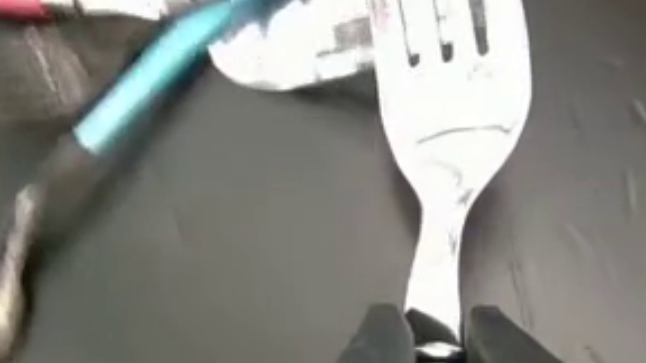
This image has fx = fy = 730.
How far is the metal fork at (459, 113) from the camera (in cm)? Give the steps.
Real size ≈ 2.5 cm
Edge pixels: (383, 123), (528, 105)
Size in the image = √((528 − 383)² + (123 − 105)²) = 146 px
Distance from the camera = focal length × real size / size in the image = 730 × 2.5 / 146 = 12.5 cm
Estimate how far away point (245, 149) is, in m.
0.154
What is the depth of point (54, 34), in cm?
17.1
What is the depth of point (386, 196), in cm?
14.7
